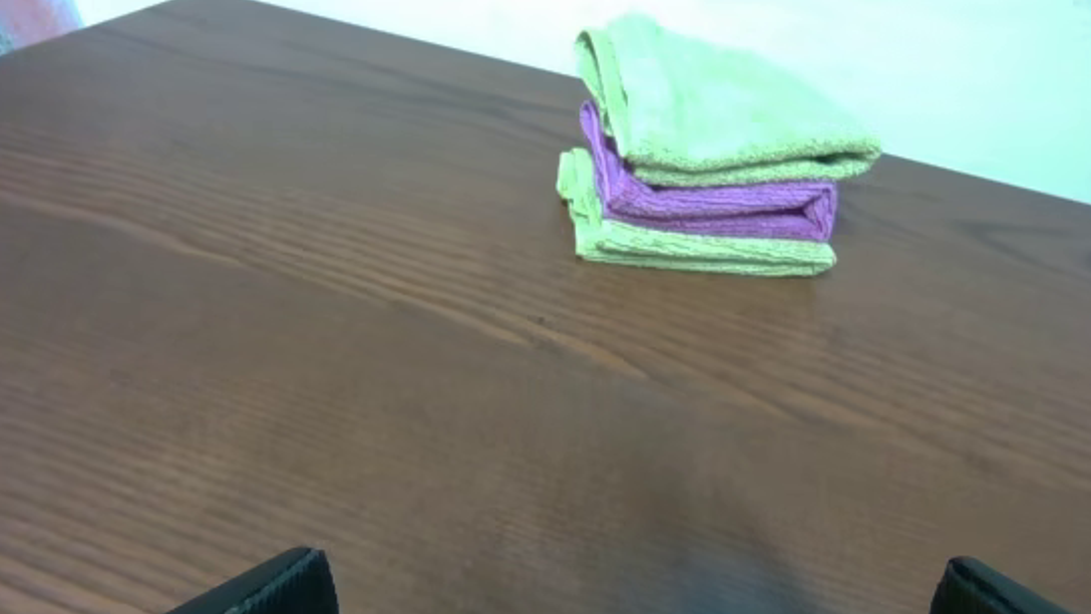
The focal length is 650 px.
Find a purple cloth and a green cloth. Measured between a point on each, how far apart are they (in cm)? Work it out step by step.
Purple cloth: at (787, 211), depth ~ 37.8 cm
Green cloth: at (714, 121), depth ~ 35.1 cm
Gap in the image plane ~ 6.2 cm
Depth gap = 37.8 - 35.1 = 2.7 cm
Straight-line distance = sqrt(gap in the image plane**2 + depth gap**2) = sqrt(6.2**2 + 2.7**2) = 6.8 cm
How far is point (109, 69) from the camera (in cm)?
47.4
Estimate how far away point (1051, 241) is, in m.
0.496
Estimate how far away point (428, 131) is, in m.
0.475
